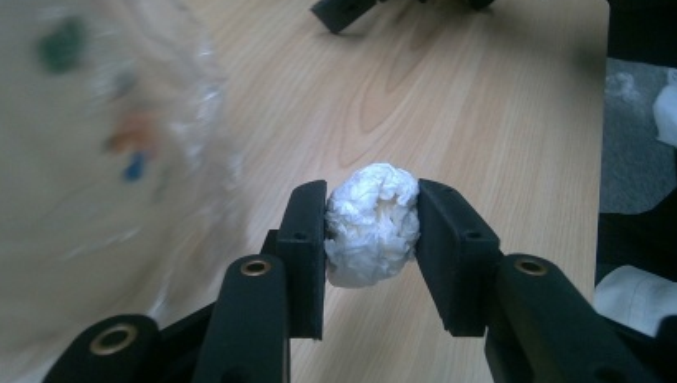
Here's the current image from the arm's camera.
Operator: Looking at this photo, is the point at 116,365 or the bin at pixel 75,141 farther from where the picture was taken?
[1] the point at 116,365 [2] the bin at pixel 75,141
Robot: [2]
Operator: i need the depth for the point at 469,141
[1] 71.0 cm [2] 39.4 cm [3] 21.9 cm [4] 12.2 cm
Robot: [3]
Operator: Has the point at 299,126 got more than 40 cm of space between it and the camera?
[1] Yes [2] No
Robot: [2]
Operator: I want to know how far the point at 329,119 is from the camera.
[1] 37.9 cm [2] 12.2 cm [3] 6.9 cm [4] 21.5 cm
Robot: [4]
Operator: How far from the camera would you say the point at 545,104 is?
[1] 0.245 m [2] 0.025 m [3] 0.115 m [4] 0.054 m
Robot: [1]
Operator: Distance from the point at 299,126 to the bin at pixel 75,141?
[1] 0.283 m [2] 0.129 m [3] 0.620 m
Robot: [2]
